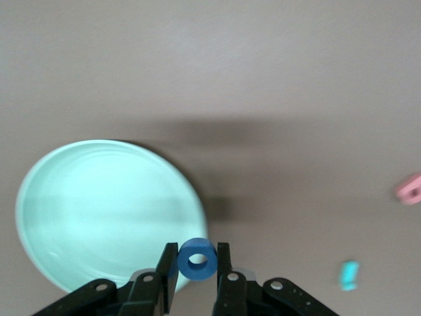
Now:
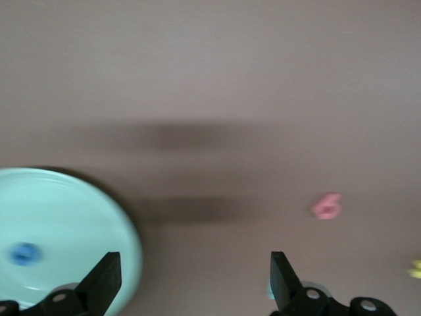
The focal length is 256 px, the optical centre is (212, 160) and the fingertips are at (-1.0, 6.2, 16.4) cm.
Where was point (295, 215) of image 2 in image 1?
[376, 200]
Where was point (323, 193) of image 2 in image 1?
[412, 175]
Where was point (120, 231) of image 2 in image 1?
[193, 216]
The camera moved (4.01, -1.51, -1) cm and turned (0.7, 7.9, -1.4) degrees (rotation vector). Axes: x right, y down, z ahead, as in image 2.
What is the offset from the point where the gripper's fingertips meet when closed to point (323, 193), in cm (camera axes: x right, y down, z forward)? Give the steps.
Same point in image 1: (412, 175)
Lens distortion: small
Without the rotation = (412, 175) rotated by (-0.7, -7.9, 1.4) degrees = (360, 181)
Parallax in x = 360 - 323 = 37 px
Pixels from centre = 360 - 212 = 148 px
Depth = (focal length * move right - pixels from centre * move ahead) / parallax = (256 * 4.01 - 148 * (-1)) / 37 = (1026.56 - (-148)) / 37 = 1174.56 / 37 = 31.7 cm
Right of the camera = (x - centre x) * depth / focal length = (323 - 212) * 31.7 / 256 = 13.7 cm
Down from the camera = (y - centre y) * depth / focal length = (193 - 160) * 31.7 / 256 = 4.1 cm
Offset = (right, down, depth) - fingertips = (13.7, 4.1, 31.7) - (-1.0, 6.2, 16.4) = (14.7, -2.1, 15.3) cm
Between the fingers? no
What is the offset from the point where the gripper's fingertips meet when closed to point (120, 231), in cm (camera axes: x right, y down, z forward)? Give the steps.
Same point in image 1: (193, 216)
Lens distortion: small
Without the rotation = (193, 216) rotated by (-0.7, -7.9, 1.4) degrees = (155, 220)
Parallax in x = 155 - 120 = 35 px
Pixels from centre = 155 - 212 = -57 px
Depth = (focal length * move right - pixels from centre * move ahead) / parallax = (256 * 4.01 - (-57) * (-1)) / 35 = (1026.56 - 57) / 35 = 969.56 / 35 = 27.7 cm
Right of the camera = (x - centre x) * depth / focal length = (120 - 212) * 27.7 / 256 = -10.0 cm
Down from the camera = (y - centre y) * depth / focal length = (231 - 160) * 27.7 / 256 = 7.7 cm
Offset = (right, down, depth) - fingertips = (-10.0, 7.7, 27.7) - (-1.0, 6.2, 16.4) = (-9.0, 1.5, 11.3) cm
Between the fingers? no
